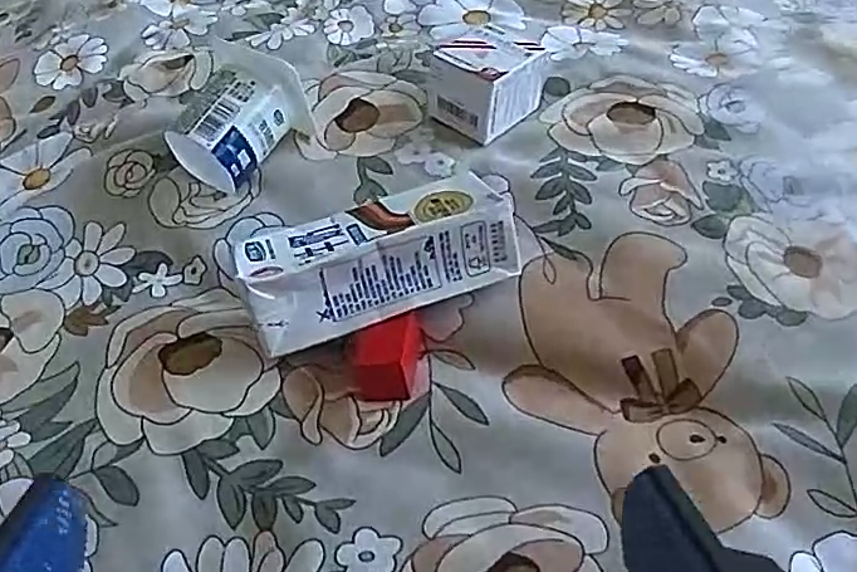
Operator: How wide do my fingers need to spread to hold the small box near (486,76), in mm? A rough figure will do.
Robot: about 68 mm
